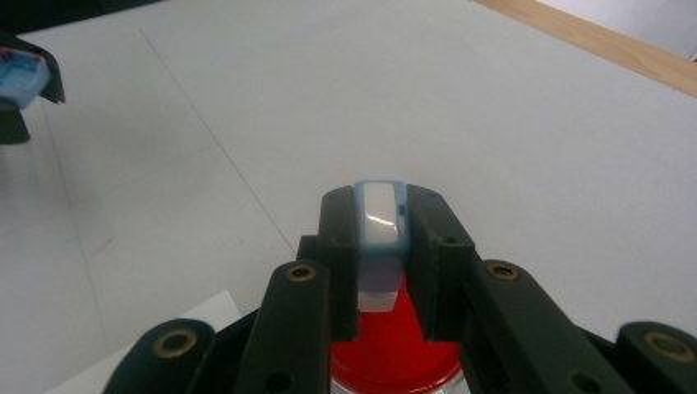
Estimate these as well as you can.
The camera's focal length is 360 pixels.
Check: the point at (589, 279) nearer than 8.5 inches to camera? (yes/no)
yes

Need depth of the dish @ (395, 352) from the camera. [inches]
5.5 inches

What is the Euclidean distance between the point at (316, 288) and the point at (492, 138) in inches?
8.2 inches

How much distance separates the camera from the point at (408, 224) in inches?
3.2 inches

